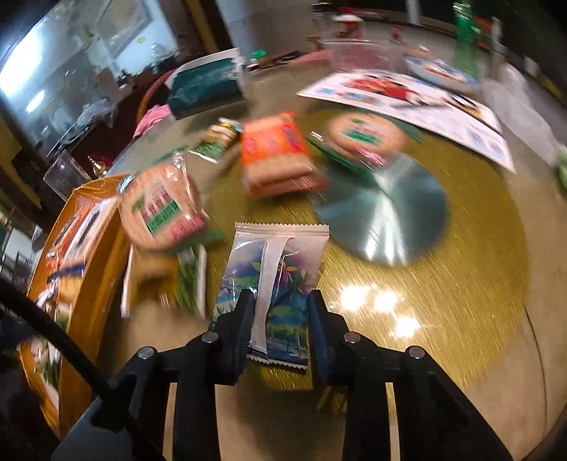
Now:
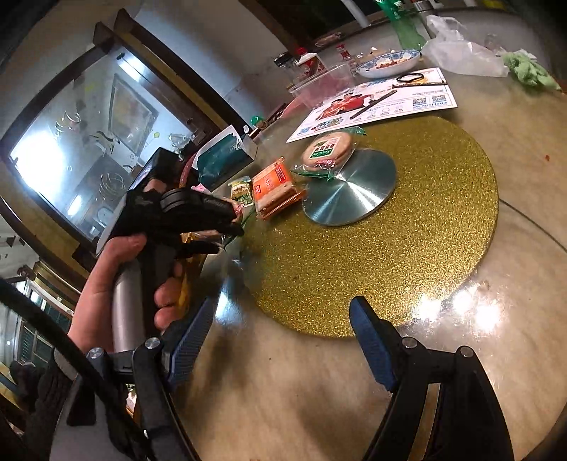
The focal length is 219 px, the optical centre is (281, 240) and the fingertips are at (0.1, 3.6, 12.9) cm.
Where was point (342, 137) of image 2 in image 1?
[393, 131]
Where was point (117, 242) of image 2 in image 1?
out of view
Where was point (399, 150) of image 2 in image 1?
[457, 188]
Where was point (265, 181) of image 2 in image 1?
[266, 139]
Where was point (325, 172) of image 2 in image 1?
[361, 167]
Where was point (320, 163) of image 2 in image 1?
[358, 150]
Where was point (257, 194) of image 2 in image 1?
[249, 153]
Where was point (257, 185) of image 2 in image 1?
[251, 139]
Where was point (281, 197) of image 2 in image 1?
[289, 175]
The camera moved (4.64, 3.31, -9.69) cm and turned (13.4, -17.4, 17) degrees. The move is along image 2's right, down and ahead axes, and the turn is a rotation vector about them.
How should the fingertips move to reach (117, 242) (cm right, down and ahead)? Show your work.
In image 1: out of view, so can't triangulate
Depth ≈ 12.8 cm
Right of the camera ≈ -12.1 cm
Down from the camera ≈ 0.2 cm
From the fingertips = (right, down, depth) - fingertips = (-12.1, 0.2, 12.8) - (0.1, 3.6, 12.9) = (-12.2, -3.4, -0.1) cm
Would the fingertips close on that exact spot? no
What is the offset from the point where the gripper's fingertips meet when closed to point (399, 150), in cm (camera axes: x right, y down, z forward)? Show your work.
In image 1: (457, 188)
Lens distortion: too large to triangulate
Depth ≈ 20.7 cm
Right of the camera ≈ 13.4 cm
Down from the camera ≈ -10.1 cm
From the fingertips = (right, down, depth) - fingertips = (13.4, -10.1, 20.7) - (0.1, 3.6, 12.9) = (13.3, -13.7, 7.8) cm
Would the fingertips close on that exact spot? no
